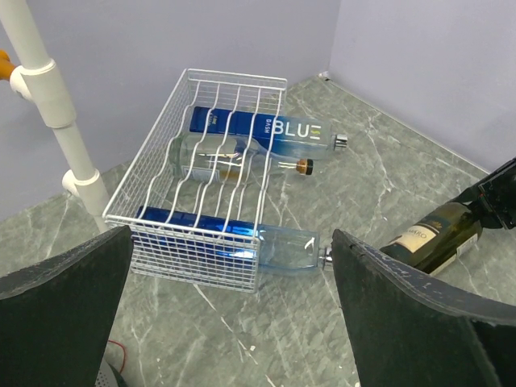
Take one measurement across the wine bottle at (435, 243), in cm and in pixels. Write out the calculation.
True span: about 7.5 cm
Opposite edges: (419, 221), (450, 263)
Apparent span = sqrt((450 - 419)^2 + (263 - 221)^2) = 52 px
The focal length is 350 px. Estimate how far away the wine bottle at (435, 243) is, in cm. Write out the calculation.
Depth = focal length * true span / apparent span = 350 * 7.5 / 52 = 50.5 cm
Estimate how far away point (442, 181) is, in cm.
68.6
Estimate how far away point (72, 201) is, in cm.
64.4
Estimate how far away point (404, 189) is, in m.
0.670
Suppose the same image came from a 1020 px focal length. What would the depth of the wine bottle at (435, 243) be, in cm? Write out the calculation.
Depth = focal length * true span / apparent span = 1020 * 7.5 / 52 = 147.1 cm
